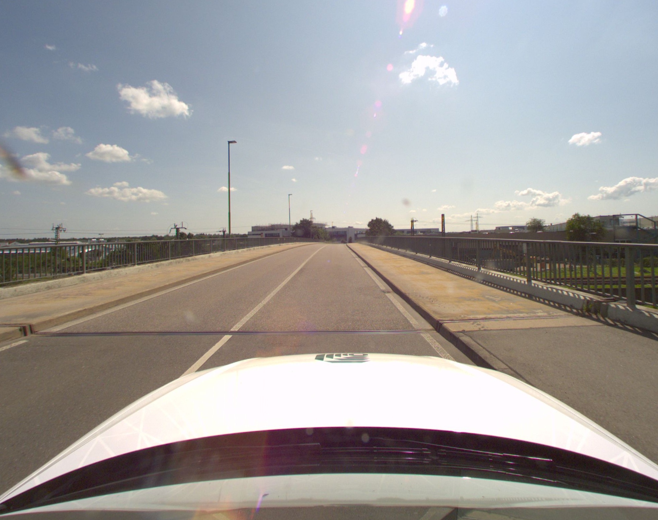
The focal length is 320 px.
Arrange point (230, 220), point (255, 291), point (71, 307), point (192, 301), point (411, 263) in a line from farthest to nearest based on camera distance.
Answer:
point (230, 220)
point (411, 263)
point (255, 291)
point (192, 301)
point (71, 307)

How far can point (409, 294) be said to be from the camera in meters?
7.35

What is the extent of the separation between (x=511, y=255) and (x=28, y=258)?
11.9 meters

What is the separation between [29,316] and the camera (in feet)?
18.9

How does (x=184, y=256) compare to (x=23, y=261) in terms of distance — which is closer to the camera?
(x=23, y=261)

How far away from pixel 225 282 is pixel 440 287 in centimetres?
657

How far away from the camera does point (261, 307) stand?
6889 millimetres

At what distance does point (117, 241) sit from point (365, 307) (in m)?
9.54

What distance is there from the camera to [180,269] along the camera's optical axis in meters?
13.1

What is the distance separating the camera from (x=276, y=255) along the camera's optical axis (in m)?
23.6

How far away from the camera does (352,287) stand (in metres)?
9.30

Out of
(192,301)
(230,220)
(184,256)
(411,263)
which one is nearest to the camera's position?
(192,301)

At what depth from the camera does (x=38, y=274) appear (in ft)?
28.1

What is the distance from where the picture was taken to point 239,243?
25.9 m

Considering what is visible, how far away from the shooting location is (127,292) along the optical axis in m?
8.00

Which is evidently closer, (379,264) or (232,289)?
(232,289)

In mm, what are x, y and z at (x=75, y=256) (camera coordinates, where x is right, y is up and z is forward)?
(-7532, 141, 9891)

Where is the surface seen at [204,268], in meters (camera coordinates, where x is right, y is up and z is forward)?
(-5.04, -0.31, 13.40)

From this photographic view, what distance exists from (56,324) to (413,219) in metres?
69.3

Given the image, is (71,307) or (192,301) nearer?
(71,307)

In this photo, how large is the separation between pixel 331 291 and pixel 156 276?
625cm

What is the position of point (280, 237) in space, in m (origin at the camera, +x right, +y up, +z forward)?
(-6.56, 3.12, 44.44)

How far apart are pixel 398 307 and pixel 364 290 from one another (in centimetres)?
214
